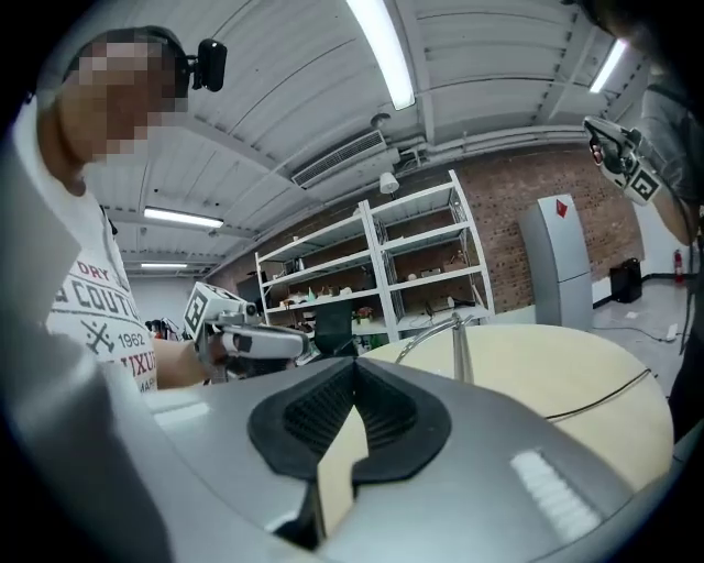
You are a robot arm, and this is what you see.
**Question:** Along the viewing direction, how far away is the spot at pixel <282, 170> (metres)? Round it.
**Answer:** 1.8 m

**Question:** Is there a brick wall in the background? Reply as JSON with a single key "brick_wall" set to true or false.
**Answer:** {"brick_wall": true}

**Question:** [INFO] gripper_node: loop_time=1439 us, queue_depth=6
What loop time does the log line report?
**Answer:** The log line reports a loop time of 1439 us.

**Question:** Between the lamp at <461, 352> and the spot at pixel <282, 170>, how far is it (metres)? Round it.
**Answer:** 2.4 m

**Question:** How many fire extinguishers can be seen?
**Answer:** Just one

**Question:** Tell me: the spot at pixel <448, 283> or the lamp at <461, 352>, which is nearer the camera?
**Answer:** the lamp at <461, 352>

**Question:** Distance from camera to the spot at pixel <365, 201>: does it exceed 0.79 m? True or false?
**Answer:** true

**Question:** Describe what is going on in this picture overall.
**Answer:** A wide fisheye view shows a workshop-like room with a brick wall, metal shelving and a round, pale tabletop. A person in a white printed T-shirt stands on the left with a handheld device that has a square marker on it, and part of another person is visible on the right with a similar device. The grey gripper with black, ribbed fingertips fills the foreground.

